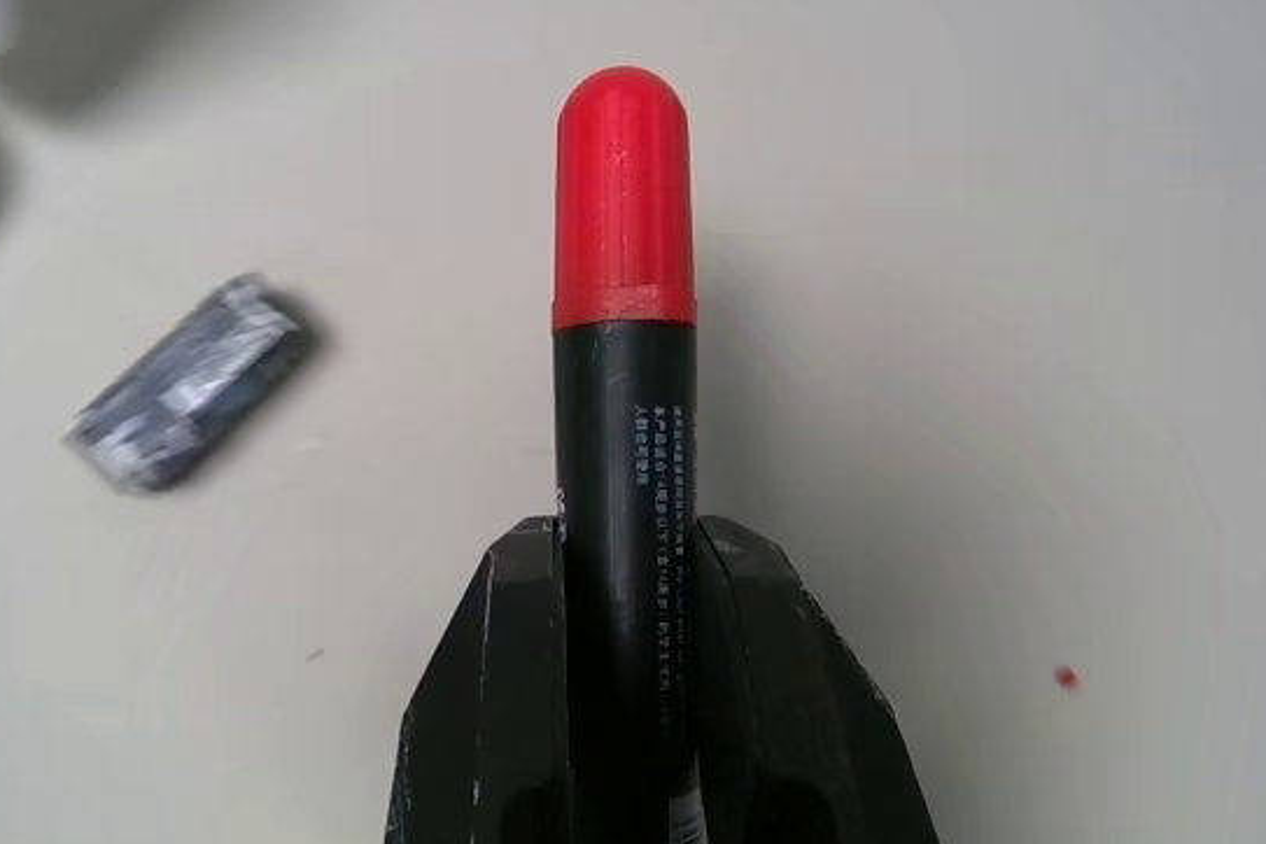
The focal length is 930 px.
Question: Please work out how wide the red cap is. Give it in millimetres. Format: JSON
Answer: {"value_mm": 16}

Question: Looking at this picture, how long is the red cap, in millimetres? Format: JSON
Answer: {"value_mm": 30}

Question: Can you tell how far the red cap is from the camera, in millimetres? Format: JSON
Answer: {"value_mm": 107}

